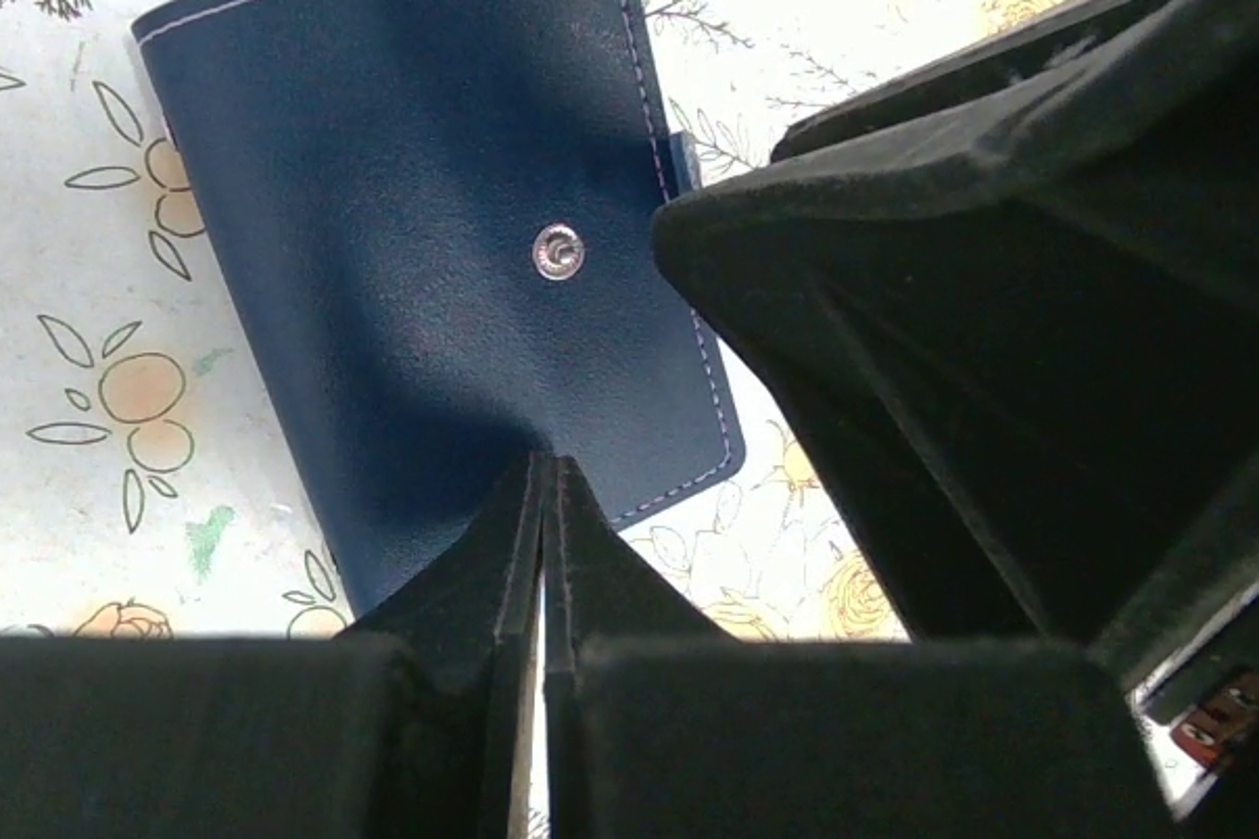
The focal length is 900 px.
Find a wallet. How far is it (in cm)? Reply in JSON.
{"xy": [404, 80], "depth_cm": 13.2}
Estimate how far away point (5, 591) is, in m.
0.137
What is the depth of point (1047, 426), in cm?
8.3
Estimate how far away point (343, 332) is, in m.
0.136
